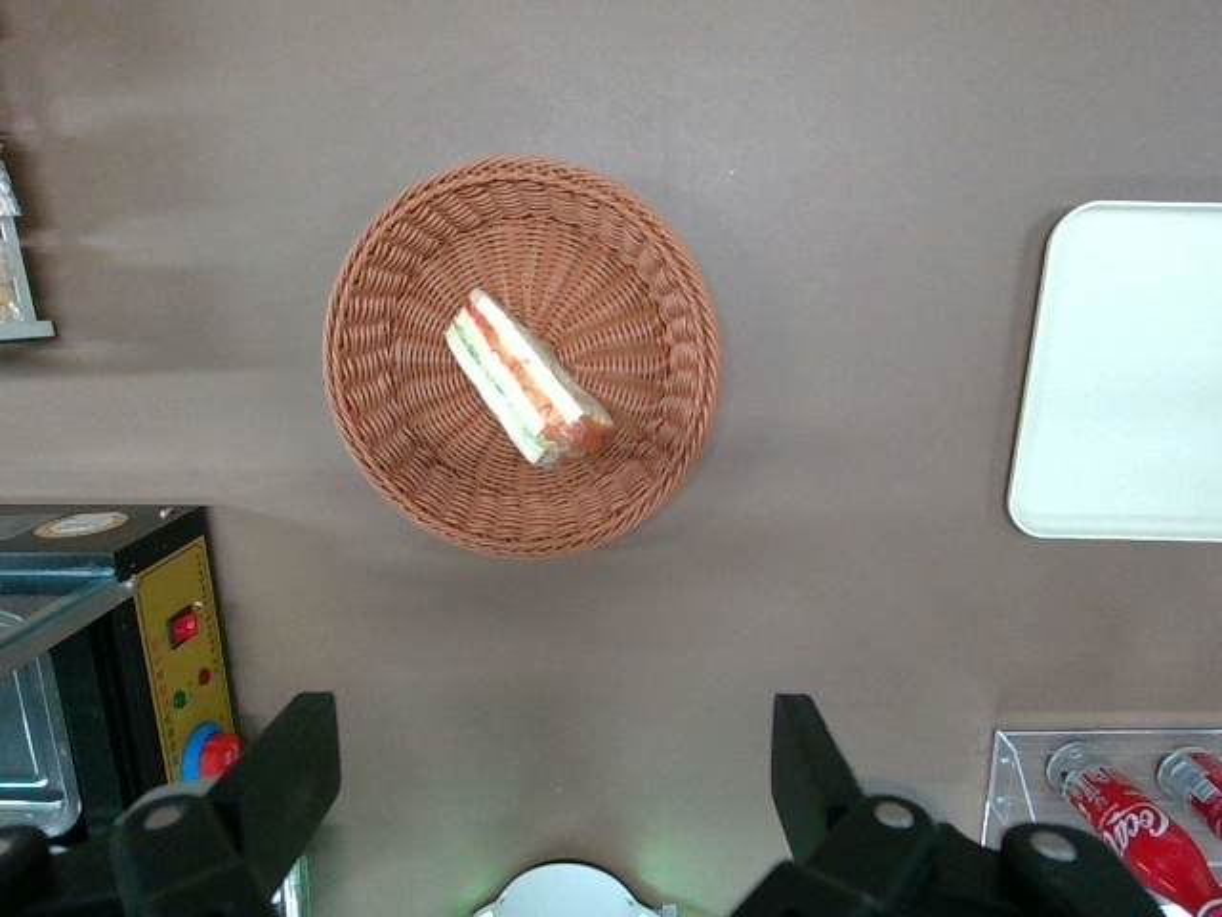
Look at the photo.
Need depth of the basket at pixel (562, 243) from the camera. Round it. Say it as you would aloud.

Twenty-two inches.

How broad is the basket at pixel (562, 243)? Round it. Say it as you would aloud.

Eleven inches.

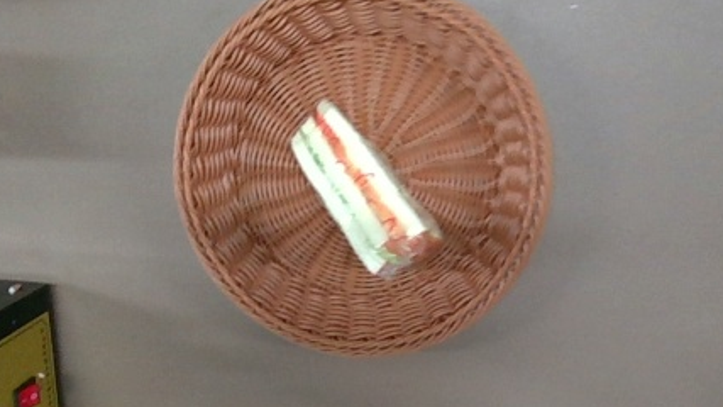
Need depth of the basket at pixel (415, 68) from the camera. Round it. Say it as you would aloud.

Twenty-one inches.

